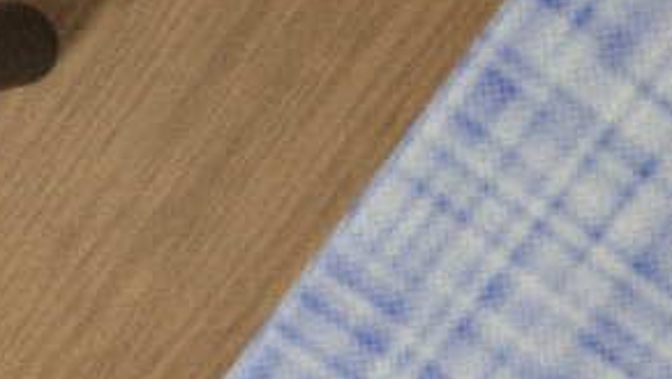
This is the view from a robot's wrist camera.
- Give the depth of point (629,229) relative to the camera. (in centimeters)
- around 20.2 centimeters
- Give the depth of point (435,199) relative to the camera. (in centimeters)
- around 20.4 centimeters
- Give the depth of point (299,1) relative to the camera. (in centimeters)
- around 100.3 centimeters
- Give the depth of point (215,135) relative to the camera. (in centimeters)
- around 103.9 centimeters
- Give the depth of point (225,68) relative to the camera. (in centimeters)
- around 102.4 centimeters
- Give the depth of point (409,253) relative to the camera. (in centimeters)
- around 20.7 centimeters
